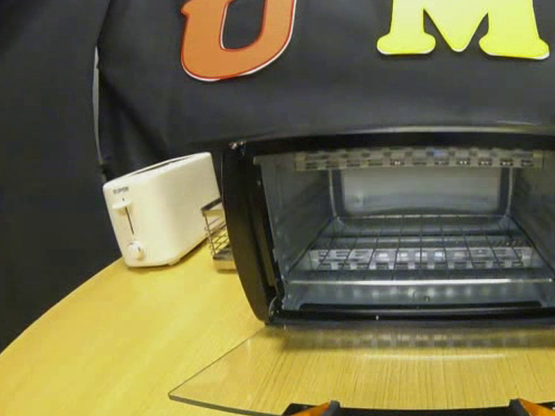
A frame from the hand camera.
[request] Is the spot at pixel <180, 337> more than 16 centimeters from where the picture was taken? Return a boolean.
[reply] True
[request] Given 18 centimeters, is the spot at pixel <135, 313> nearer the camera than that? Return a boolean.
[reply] False
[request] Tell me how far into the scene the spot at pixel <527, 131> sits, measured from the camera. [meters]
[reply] 0.189 meters or so.
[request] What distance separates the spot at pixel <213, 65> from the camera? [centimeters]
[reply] Maybe 71.0 centimeters.
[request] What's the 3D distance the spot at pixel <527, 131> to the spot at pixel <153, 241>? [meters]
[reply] I get 0.495 meters.
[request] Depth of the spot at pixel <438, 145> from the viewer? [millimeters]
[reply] Somewhere near 212 millimeters.
